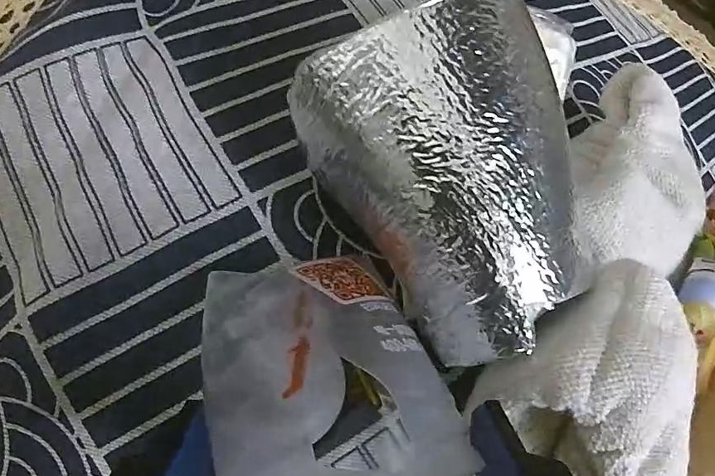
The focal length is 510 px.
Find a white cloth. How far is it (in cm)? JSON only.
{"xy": [615, 325], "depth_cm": 10.8}
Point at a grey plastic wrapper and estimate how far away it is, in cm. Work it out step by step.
Pixel: (277, 391)
Edge pixels: (209, 436), (428, 358)
Span in pixels = sqrt((428 - 209)**2 + (436 - 358)**2) = 232 px
Real span ~ 5.3 cm
Distance = focal length * real span / span in pixels = 510 * 5.3 / 232 = 11.7 cm
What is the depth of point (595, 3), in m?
0.228
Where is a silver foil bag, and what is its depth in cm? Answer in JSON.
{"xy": [442, 177], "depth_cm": 11.1}
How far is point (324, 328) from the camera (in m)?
0.117
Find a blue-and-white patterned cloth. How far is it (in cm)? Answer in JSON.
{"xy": [78, 160], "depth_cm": 13.5}
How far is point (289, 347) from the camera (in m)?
0.115
